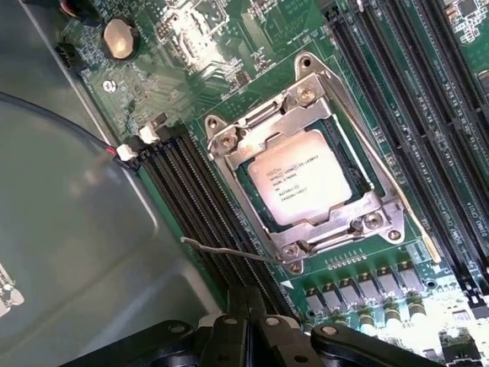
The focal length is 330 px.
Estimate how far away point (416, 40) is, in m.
0.134
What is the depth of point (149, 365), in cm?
9.3
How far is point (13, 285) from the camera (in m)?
0.133
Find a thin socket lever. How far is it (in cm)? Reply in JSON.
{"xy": [223, 251], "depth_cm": 20.6}
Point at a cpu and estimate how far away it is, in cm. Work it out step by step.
Location: (303, 178)
Endpoints: (263, 201), (337, 159)
Apparent size = √((337 - 263)² + (201 - 159)²) = 85 px
Actual size ≈ 4.3 cm
Distance = focal length · actual size / apparent size = 330 · 4.3 / 85 = 16.7 cm
